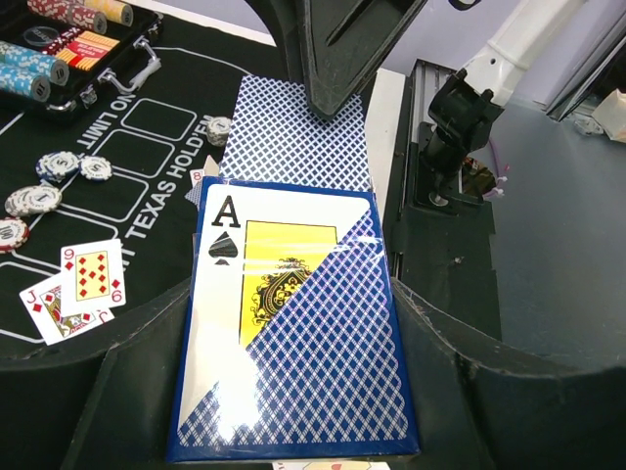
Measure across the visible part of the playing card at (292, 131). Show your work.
True size ≈ 6.0 cm
Endpoints: (232, 126), (365, 139)
Size in the image = √((365 - 232)² + (139 - 126)²) = 134 px
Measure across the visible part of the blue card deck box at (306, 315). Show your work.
True size ≈ 6.7 cm
Endpoints: (187, 320), (395, 312)
Size in the image = √((395 - 187)² + (320 - 312)²) = 208 px
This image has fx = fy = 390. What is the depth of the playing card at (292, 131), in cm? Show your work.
Distance = focal length × true size / size in the image = 390 × 6.0 / 134 = 17.5 cm
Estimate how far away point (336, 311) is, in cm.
12.6
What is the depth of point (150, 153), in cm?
53.6
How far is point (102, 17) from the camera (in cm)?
64.0
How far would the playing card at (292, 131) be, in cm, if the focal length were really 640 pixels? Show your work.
Distance = focal length × true size / size in the image = 640 × 6.0 / 134 = 28.7 cm
